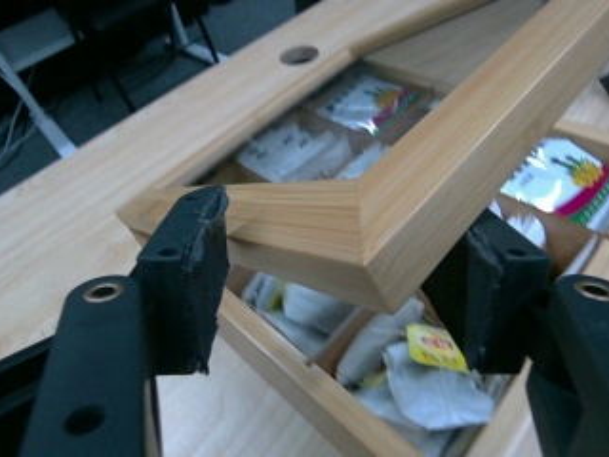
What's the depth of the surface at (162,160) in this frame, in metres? About 0.417 metres.
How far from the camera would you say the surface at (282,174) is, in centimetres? About 28.2 centimetres.
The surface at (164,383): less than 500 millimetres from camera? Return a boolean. True
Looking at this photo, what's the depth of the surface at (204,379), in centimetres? About 26.1 centimetres.
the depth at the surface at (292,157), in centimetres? About 29.2 centimetres.
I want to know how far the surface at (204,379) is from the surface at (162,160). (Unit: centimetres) About 24.1 centimetres.
